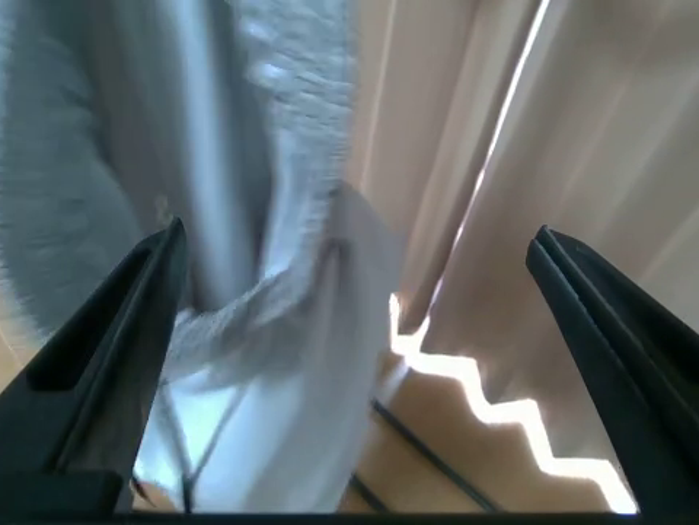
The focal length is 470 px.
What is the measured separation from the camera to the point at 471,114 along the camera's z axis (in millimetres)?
633

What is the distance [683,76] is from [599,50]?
0.267 feet

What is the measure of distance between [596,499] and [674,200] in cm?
64.5

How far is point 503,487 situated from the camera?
0.916m

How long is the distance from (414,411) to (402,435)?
0.055 meters

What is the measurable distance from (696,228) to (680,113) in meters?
0.146

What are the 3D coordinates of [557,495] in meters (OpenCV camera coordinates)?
(0.397, 0.446, 0.912)

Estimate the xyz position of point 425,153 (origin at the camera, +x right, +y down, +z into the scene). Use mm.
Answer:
(115, -165, 725)

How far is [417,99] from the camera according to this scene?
66.5 cm

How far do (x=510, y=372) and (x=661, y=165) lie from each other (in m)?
0.530

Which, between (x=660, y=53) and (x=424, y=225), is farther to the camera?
(x=424, y=225)

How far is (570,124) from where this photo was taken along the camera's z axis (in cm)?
56.4

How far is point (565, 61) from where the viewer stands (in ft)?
1.701

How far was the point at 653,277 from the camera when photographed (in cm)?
63.0

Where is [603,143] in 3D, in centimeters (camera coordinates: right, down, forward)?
(29.1, -13.6, 55.2)

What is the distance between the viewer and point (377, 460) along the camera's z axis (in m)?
0.934

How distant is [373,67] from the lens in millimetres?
669

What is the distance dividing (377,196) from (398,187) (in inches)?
2.14

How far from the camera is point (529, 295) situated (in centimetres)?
79.9

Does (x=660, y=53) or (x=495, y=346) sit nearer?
(x=660, y=53)
